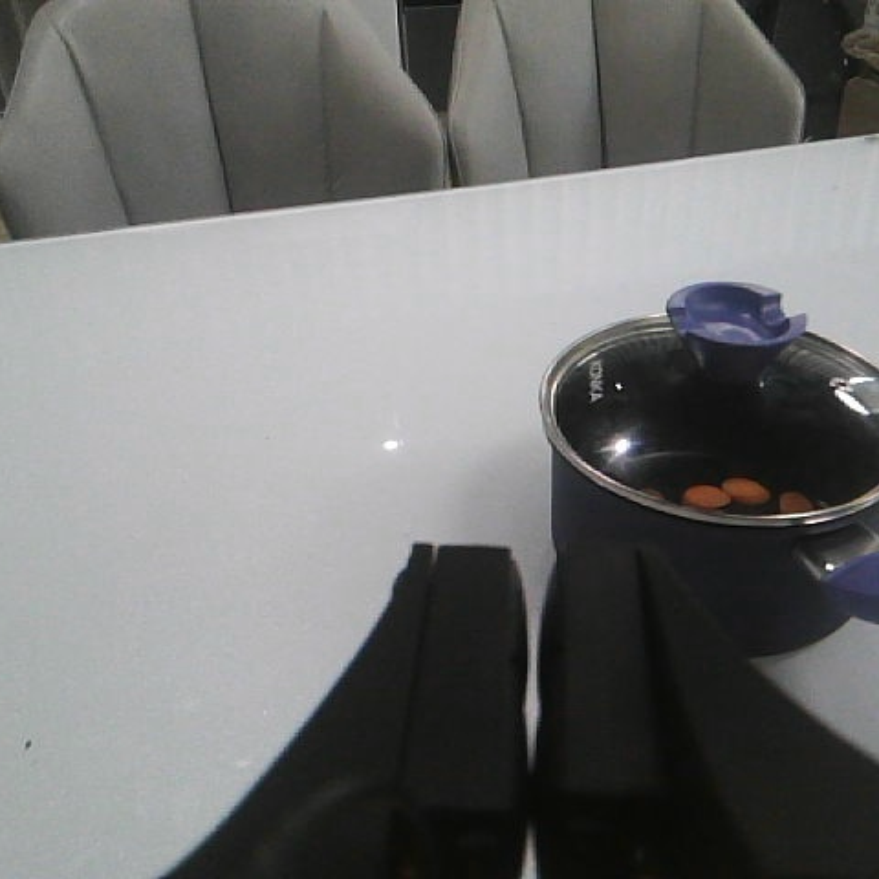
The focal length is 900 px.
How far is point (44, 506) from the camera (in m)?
0.50
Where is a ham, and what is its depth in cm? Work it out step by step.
Location: (746, 491)
Opposite edges: (724, 491), (770, 491)
Size in pixels = 770 − 724 = 46 px
Actual size ≈ 2.3 cm
Distance from the camera = focal length × actual size / size in pixels = 900 × 2.3 / 46 = 45.0 cm
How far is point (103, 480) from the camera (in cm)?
51.7
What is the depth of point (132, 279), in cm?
72.3
